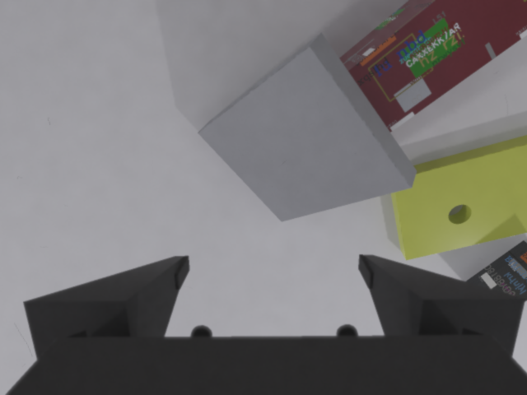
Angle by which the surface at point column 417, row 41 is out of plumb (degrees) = 90°
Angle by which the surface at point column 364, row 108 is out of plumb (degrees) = 34°
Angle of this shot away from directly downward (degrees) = 27°
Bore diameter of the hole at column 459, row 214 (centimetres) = 1.8 centimetres
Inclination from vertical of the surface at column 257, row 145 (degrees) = 56°
